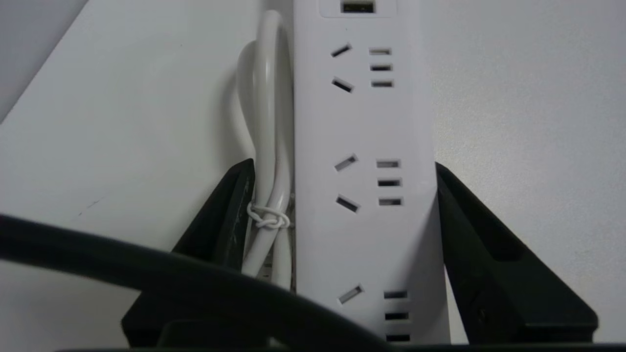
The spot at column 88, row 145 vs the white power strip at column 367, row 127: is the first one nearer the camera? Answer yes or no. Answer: No
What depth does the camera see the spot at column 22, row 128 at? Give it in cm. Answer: About 13.8 cm
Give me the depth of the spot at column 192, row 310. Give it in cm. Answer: About 6.4 cm
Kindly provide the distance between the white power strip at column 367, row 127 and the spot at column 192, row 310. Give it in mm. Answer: About 76 mm
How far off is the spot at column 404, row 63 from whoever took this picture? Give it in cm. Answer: About 11.2 cm
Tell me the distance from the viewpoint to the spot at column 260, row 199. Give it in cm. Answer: About 10.8 cm
